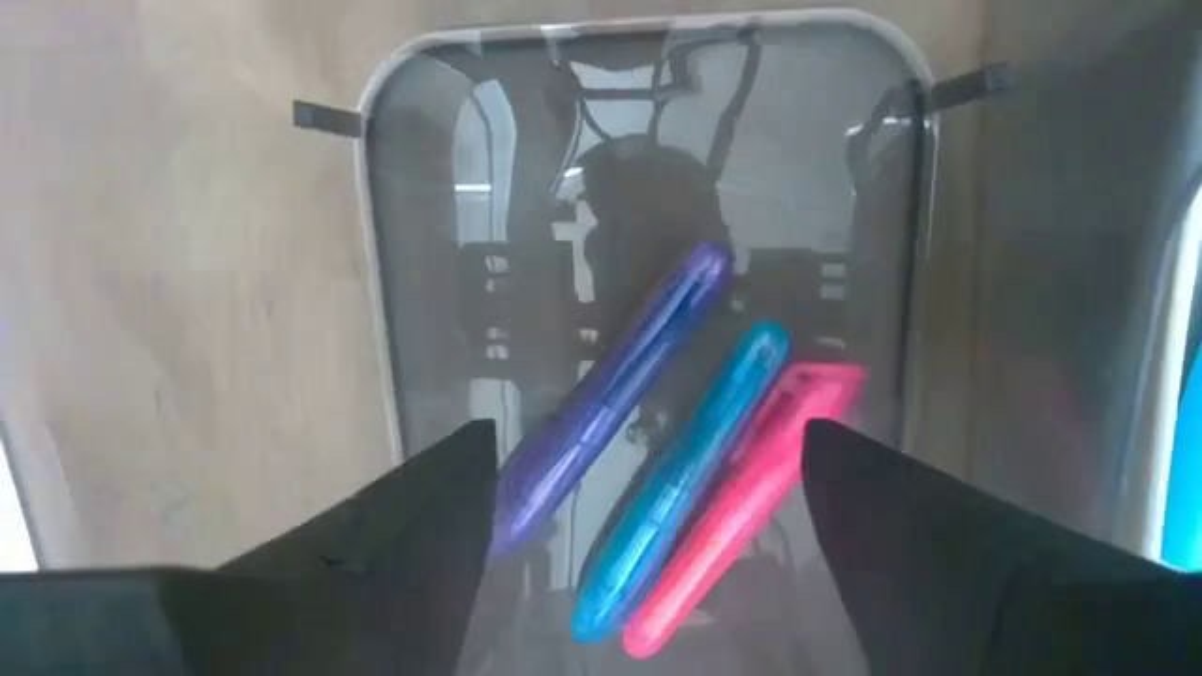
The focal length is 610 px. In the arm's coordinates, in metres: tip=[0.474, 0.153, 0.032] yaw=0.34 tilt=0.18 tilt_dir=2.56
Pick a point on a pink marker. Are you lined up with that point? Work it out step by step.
Pink marker: at (737, 506)
Spot straight below the gripper: (658, 389)
Offset right in the image ~ 0.018 m
Offset up in the image ~ -0.022 m
Image right, in the arm's axes = (cos(yaw), sin(yaw)) = (cos(0.34), sin(0.34)) = (0.943, 0.333)
Image up, in the arm's axes = (-sin(yaw), cos(yaw)) = (-0.333, 0.943)
Move = offset right * image right + offset up * image up = 0.018 * (0.943, 0.333) + (-0.022) * (-0.333, 0.943) = (0.024, -0.015) m
New position = tip + move = (0.474, 0.153) + (0.024, -0.015) = (0.498, 0.138) m
Distance to move = sqrt(0.024**2 + (-0.015)**2) = 0.028 m
Lined up (within 0.02 m)? 0.028 >= 0.02, so no
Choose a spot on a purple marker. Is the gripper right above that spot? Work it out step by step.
Purple marker: at (611, 397)
Spot straight below the gripper: (658, 389)
Offset right in the image ~ -0.010 m
Offset up in the image ~ 0.001 m
Image right, in the arm's axes = (cos(yaw), sin(yaw)) = (cos(0.34), sin(0.34)) = (0.943, 0.333)
Image up, in the arm's axes = (-sin(yaw), cos(yaw)) = (-0.333, 0.943)
Move = offset right * image right + offset up * image up = -0.010 * (0.943, 0.333) + 0.001 * (-0.333, 0.943) = (-0.010, -0.002) m
New position = tip + move = (0.474, 0.153) + (-0.010, -0.002) = (0.464, 0.151) m
Distance to move = sqrt((-0.010)**2 + (-0.002)**2) = 0.010 m
Lined up (within 0.02 m)? 0.010 < 0.02, so yes
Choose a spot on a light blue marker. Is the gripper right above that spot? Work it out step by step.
Light blue marker: at (680, 477)
Spot straight below the gripper: (658, 389)
Offset right in the image ~ 0.006 m
Offset up in the image ~ -0.016 m
Image right, in the arm's axes = (cos(yaw), sin(yaw)) = (cos(0.34), sin(0.34)) = (0.943, 0.333)
Image up, in the arm's axes = (-sin(yaw), cos(yaw)) = (-0.333, 0.943)
Move = offset right * image right + offset up * image up = 0.006 * (0.943, 0.333) + (-0.016) * (-0.333, 0.943) = (0.011, -0.013) m
New position = tip + move = (0.474, 0.153) + (0.011, -0.013) = (0.485, 0.140) m
Distance to move = sqrt(0.011**2 + (-0.013)**2) = 0.017 m
Lined up (within 0.02 m)? 0.017 < 0.02, so yes
